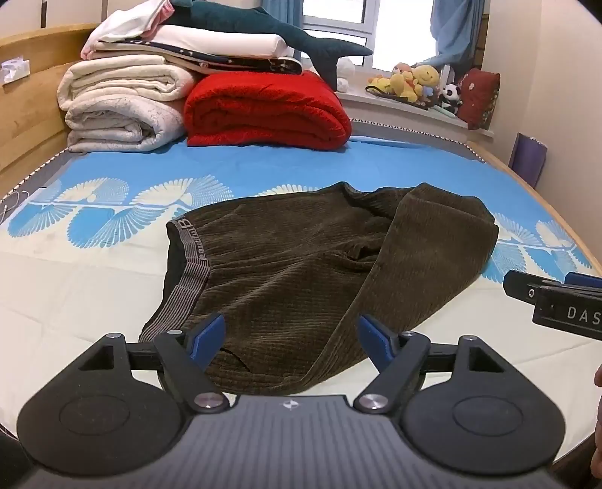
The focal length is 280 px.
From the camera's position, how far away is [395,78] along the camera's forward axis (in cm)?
136.0

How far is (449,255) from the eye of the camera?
1.636 ft

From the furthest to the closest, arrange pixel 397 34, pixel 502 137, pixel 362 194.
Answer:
pixel 397 34 → pixel 502 137 → pixel 362 194

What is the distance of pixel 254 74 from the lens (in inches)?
31.87

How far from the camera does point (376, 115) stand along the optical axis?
131.0 cm

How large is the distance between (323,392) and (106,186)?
766 mm

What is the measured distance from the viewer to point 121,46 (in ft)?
2.212

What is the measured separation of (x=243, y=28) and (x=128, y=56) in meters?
0.450

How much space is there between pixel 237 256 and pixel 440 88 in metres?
1.653

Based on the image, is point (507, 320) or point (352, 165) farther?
point (352, 165)

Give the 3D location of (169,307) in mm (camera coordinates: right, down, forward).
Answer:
(-171, 79, 355)

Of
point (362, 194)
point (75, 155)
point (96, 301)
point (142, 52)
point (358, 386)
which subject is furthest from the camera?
point (75, 155)

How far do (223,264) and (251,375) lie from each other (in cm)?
19.5

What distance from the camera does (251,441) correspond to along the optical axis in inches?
1.85

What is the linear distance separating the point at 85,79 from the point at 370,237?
46.57 inches

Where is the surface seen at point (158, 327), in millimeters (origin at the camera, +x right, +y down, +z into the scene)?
(-178, 101, 330)

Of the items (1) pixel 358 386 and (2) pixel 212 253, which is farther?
(2) pixel 212 253

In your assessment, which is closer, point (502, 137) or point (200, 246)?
point (200, 246)

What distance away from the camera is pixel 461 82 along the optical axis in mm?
1278

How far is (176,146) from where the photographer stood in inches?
35.41

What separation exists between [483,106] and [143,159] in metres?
1.682

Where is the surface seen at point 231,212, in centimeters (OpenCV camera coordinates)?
(-12.7, -7.9, 56.4)

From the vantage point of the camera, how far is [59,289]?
1.237 ft
